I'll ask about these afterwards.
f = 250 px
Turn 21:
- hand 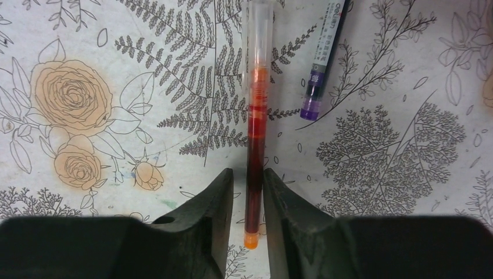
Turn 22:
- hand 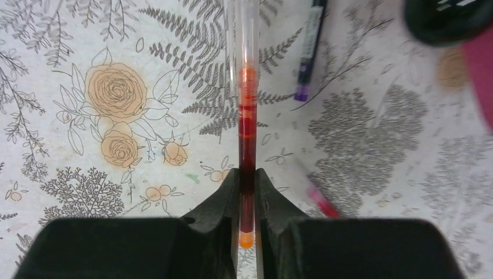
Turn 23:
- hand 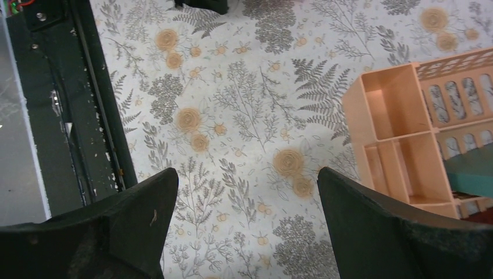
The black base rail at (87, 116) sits 423 mm from the camera.
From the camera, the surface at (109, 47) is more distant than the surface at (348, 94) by 86 mm.
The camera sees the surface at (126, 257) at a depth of 88 mm.
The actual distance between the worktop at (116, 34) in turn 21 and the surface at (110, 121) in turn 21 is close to 45 mm.
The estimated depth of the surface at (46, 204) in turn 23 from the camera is 408 mm.
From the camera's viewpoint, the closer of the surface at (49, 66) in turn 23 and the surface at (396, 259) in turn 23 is the surface at (396, 259) in turn 23.
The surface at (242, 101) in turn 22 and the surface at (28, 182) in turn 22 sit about 180 mm from each other.
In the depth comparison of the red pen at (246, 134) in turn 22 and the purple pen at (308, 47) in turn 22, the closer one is the red pen.
